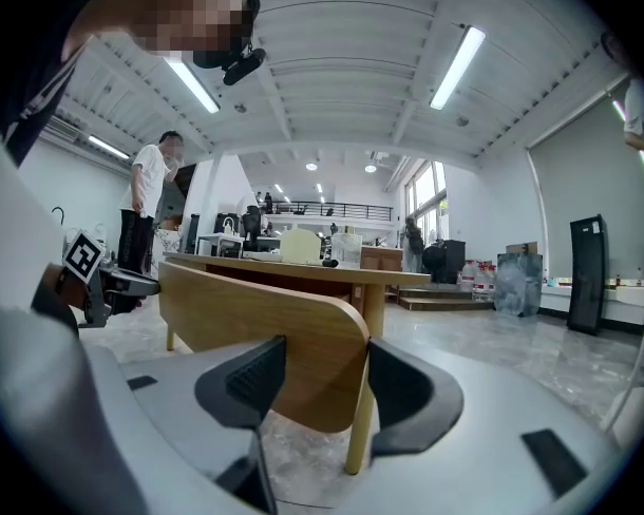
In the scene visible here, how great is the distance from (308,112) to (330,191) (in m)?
4.17

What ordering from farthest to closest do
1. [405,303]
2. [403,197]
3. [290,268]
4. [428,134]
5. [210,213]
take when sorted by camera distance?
[403,197], [210,213], [428,134], [405,303], [290,268]

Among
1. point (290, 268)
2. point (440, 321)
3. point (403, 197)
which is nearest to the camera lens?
point (290, 268)

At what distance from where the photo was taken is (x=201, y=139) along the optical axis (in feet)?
8.16

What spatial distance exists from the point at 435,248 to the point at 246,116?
168.32 inches

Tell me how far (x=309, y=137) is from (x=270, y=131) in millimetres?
806

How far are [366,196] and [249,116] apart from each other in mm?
4976

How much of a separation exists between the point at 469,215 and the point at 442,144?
5.432ft

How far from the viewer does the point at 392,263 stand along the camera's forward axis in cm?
206.0

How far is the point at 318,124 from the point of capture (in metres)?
2.38

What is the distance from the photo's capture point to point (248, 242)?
285.9cm

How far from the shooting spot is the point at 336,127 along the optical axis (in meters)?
2.42

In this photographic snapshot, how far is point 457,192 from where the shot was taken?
3085mm

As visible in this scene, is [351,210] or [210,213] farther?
[351,210]

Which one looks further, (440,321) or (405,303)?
(405,303)

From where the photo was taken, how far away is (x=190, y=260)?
1.261 ft

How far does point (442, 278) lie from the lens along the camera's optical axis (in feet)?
8.75

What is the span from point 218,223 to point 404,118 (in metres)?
3.83

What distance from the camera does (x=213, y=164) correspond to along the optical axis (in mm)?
2736

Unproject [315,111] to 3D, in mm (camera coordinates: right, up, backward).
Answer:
(-124, 2404, -2084)

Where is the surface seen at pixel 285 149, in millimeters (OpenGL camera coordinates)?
(-728, 2143, -2778)

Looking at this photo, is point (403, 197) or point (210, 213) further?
point (403, 197)

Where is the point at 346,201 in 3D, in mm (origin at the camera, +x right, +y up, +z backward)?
(985, 2256, -6124)
